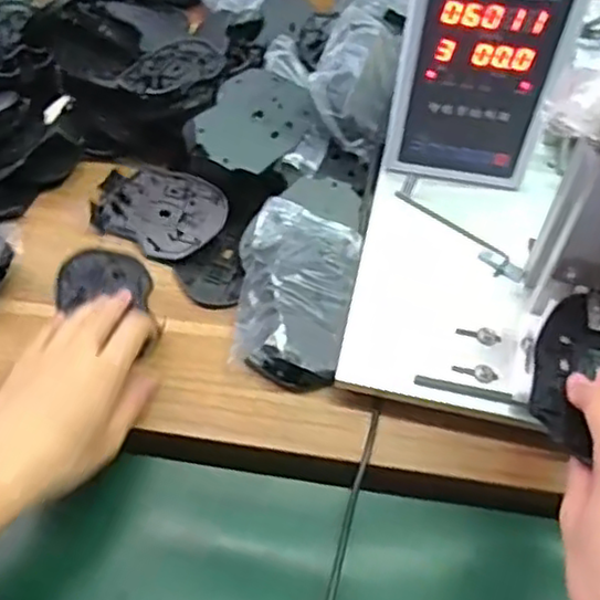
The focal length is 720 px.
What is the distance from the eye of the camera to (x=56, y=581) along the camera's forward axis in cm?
46.4

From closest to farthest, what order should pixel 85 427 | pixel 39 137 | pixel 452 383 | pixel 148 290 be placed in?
pixel 85 427, pixel 452 383, pixel 148 290, pixel 39 137

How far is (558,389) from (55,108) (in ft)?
1.56

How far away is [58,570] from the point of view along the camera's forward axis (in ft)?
1.54

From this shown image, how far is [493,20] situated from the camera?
0.50m

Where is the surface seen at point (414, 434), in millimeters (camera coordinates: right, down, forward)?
(74, 88, 487)

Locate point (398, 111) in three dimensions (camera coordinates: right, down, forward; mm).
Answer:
(73, -144, 563)

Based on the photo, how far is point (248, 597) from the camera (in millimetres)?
449

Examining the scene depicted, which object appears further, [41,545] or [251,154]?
[251,154]

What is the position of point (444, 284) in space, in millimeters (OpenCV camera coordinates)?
(102, -11, 536)

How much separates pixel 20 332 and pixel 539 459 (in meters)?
0.38

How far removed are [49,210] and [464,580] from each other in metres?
0.43

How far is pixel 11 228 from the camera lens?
0.57 metres

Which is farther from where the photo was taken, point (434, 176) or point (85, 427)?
point (434, 176)

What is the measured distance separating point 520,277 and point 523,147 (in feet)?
0.34

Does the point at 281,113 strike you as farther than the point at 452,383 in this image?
Yes

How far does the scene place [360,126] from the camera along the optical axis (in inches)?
24.06

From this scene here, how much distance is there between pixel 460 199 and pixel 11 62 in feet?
1.43

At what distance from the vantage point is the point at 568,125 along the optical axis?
39.0cm

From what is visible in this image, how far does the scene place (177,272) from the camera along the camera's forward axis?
1.842 feet

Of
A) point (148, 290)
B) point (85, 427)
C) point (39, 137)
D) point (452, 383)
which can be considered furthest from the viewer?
point (39, 137)

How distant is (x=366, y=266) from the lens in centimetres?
54.5

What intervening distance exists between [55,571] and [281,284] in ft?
0.82
